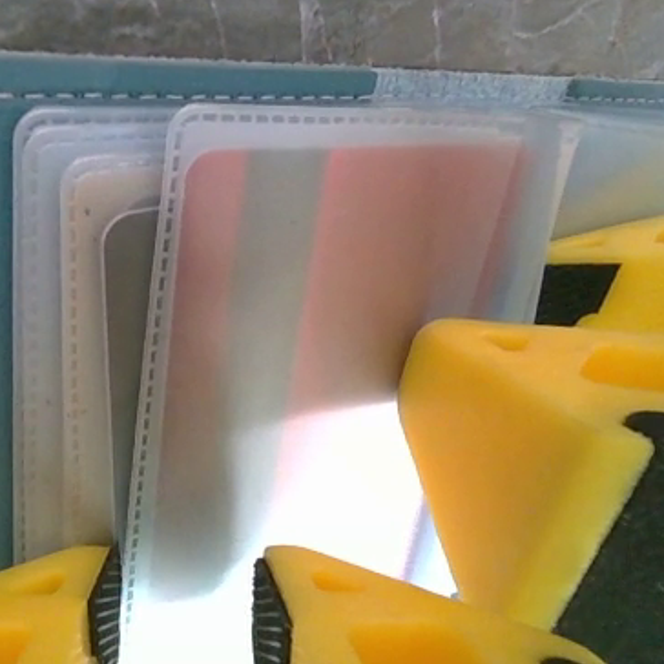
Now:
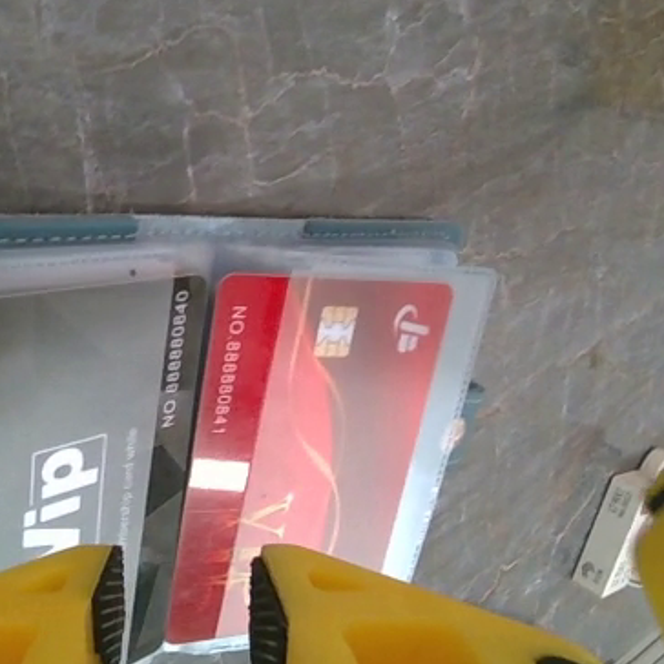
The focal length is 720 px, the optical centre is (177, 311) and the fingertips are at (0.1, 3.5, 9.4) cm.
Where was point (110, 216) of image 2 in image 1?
[339, 67]
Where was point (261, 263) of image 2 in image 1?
[550, 130]
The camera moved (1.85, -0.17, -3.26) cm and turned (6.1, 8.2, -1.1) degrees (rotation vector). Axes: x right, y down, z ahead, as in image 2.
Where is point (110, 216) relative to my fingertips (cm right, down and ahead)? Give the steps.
Match in image 1: (339, 67)
Lens distortion: small
Corrected for the turn = (339, 67) rotated by (-6.1, -8.2, 1.1) degrees = (234, 156)
Disparity in x = 234 - 110 = 124 px
Pixels from centre = 234 - 177 = 57 px
Depth = (focal length * move right - pixels from centre * move ahead) / disparity = (720 * 1.85 - 57 * (-3.26)) / 124 = (1332 - (-185.82)) / 124 = 1517.82 / 124 = 12.2 cm
Right of the camera = (x - centre x) * depth / focal length = (110 - 177) * 12.2 / 720 = -1.1 cm
Down from the camera = (y - centre y) * depth / focal length = (216 - 311) * 12.2 / 720 = -1.6 cm
From the fingertips = (right, down, depth) - fingertips = (-1.1, -1.6, 12.2) - (0.1, 3.5, 9.4) = (-1.2, -5.1, 2.8) cm
Is that point where the fingertips would close? no
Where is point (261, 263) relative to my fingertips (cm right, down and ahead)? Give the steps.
Match in image 1: (550, 130)
Lens distortion: small
Corrected for the turn = (550, 130) rotated by (-6.1, -8.2, 1.1) degrees = (424, 224)
Disparity in x = 424 - 261 = 163 px
Pixels from centre = 424 - 177 = 247 px
Depth = (focal length * move right - pixels from centre * move ahead) / disparity = (720 * 1.85 - 247 * (-3.26)) / 163 = (1332 - (-805.22)) / 163 = 2137.22 / 163 = 13.1 cm
Right of the camera = (x - centre x) * depth / focal length = (261 - 177) * 13.1 / 720 = 1.5 cm
Down from the camera = (y - centre y) * depth / focal length = (263 - 311) * 13.1 / 720 = -0.9 cm
From the fingertips = (right, down, depth) - fingertips = (1.5, -0.9, 13.1) - (0.1, 3.5, 9.4) = (1.4, -4.4, 3.7) cm
Is that point where the fingertips would close? no
